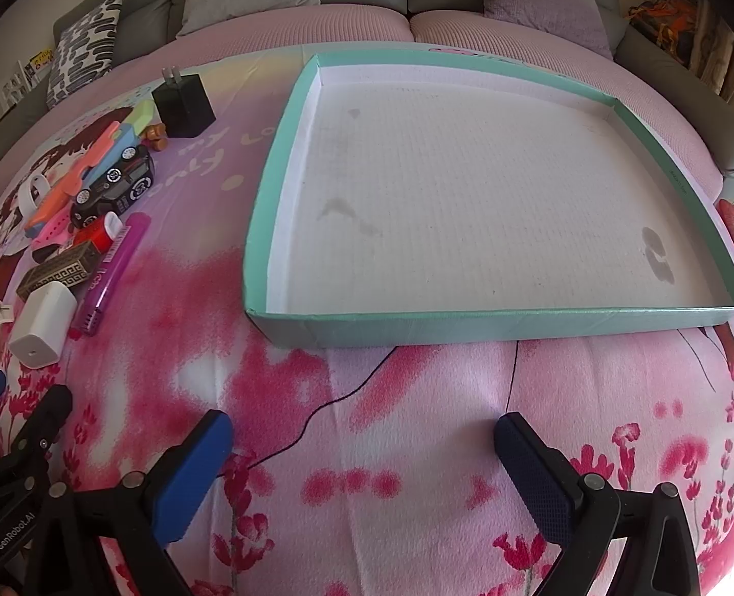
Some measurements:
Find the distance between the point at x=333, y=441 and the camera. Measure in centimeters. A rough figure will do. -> 10
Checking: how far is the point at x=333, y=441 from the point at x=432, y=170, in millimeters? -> 140
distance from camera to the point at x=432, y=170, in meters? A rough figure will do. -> 0.16
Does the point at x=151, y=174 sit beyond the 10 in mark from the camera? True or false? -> false
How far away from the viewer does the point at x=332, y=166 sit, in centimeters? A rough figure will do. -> 16
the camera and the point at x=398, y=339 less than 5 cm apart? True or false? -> false
